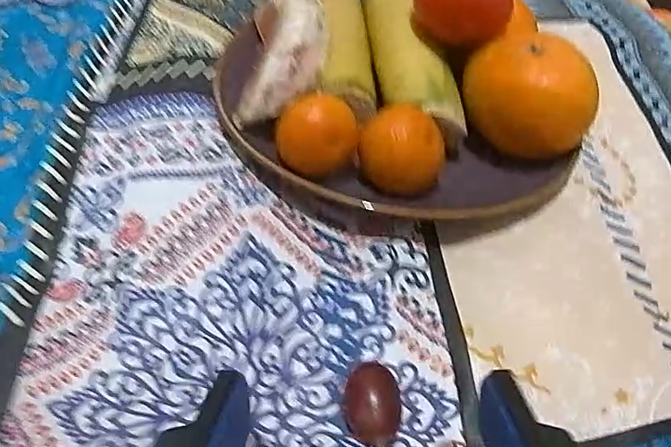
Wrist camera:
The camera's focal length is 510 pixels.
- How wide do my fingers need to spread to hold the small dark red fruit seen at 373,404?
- 1.9 centimeters
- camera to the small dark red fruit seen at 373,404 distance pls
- 16.1 centimeters
